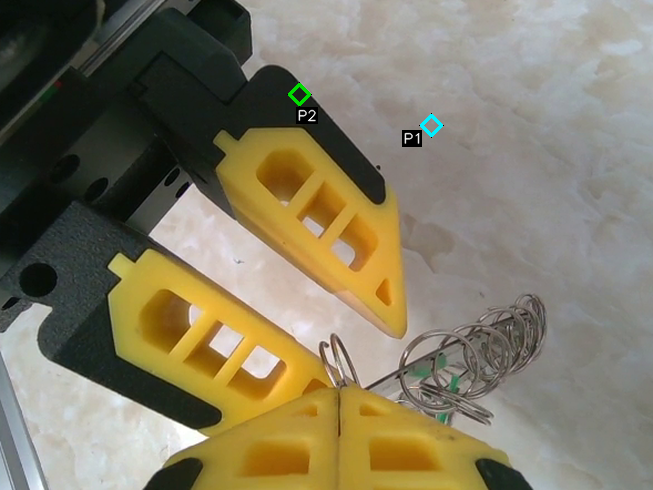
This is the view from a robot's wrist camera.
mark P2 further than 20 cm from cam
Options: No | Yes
No
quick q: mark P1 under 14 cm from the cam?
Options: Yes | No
No
